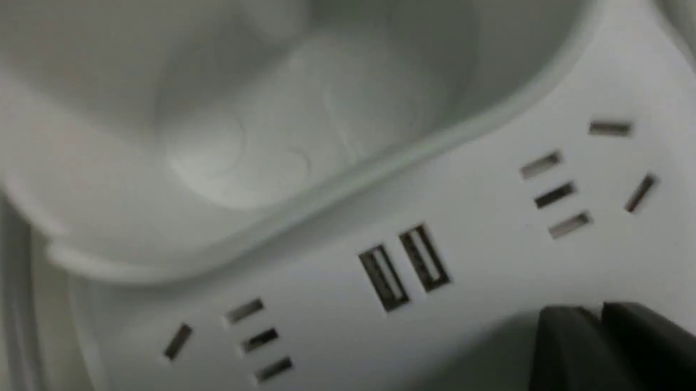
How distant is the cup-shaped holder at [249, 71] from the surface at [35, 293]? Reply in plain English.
roughly 7.3 centimetres
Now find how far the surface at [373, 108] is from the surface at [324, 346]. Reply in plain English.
Straight line: 5.0 centimetres.
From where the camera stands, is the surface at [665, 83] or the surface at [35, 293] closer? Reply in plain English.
The surface at [665, 83] is closer to the camera.
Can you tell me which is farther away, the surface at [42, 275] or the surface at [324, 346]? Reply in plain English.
The surface at [42, 275].
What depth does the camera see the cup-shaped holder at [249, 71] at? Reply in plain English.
It's about 13.4 centimetres away.
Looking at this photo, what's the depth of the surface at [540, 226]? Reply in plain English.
It's about 12.2 centimetres away.
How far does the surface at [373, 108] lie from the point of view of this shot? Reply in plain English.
It's about 13.5 centimetres away.
